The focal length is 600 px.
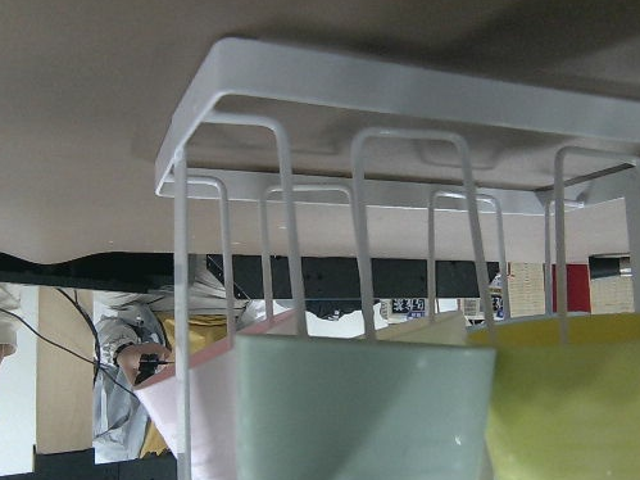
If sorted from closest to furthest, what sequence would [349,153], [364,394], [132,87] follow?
[364,394], [132,87], [349,153]

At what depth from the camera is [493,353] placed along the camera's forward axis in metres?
0.151

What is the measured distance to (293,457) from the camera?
14.0 centimetres

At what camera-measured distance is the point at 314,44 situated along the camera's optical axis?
0.157 m

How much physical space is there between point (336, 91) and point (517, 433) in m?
0.109

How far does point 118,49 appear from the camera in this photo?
158 millimetres

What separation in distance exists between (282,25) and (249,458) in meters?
0.108

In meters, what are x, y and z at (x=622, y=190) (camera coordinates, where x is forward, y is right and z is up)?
(0.298, 0.151, 0.025)

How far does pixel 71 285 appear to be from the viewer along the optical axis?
58.4 centimetres

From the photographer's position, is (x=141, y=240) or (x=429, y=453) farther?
(x=141, y=240)

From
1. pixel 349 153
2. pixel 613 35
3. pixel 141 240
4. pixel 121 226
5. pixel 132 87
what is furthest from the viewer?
pixel 141 240

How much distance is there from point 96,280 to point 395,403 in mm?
518

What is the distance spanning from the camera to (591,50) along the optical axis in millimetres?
165

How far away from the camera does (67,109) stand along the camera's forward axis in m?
0.200

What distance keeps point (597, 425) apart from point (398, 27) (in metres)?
0.115

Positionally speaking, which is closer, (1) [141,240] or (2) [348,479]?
(2) [348,479]

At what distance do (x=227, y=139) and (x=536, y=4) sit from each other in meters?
0.129

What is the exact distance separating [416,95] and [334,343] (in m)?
0.075

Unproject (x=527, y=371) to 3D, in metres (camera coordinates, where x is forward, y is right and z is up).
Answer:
(0.165, 0.058, -0.037)

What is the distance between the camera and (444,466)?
5.56 inches

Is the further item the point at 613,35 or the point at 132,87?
the point at 132,87

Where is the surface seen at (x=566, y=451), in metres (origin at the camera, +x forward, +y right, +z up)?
(0.161, 0.067, -0.058)

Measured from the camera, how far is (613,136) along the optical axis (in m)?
0.198
